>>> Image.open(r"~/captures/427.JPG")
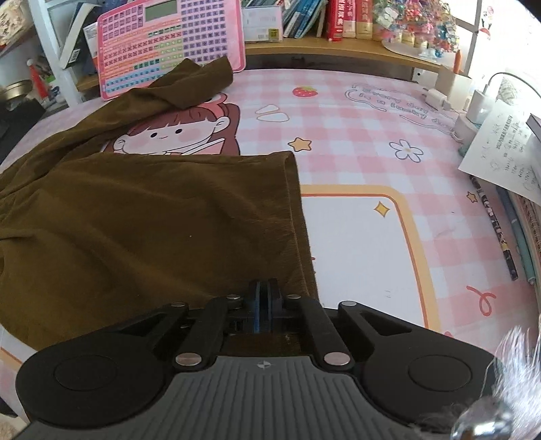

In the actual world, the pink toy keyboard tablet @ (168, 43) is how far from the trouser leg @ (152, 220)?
40 cm
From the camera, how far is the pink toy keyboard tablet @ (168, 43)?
36 cm
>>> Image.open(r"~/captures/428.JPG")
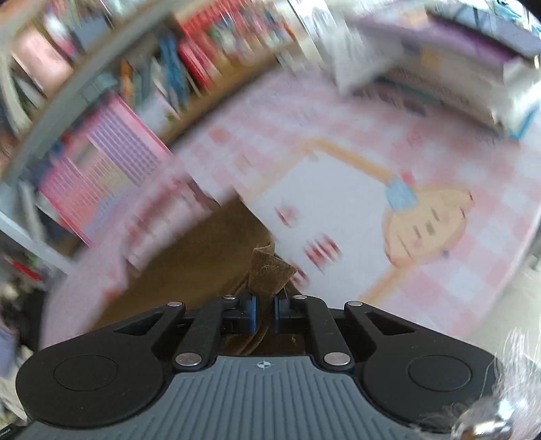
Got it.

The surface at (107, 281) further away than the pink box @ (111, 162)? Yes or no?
no
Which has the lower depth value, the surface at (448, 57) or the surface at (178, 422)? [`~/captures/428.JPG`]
the surface at (178, 422)
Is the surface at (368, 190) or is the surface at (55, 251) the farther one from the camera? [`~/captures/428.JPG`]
the surface at (55, 251)
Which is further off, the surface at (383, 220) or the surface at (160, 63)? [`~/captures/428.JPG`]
the surface at (160, 63)
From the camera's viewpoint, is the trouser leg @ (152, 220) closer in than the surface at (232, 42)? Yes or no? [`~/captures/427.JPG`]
yes
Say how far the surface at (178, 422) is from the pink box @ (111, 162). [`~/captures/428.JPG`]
59 cm
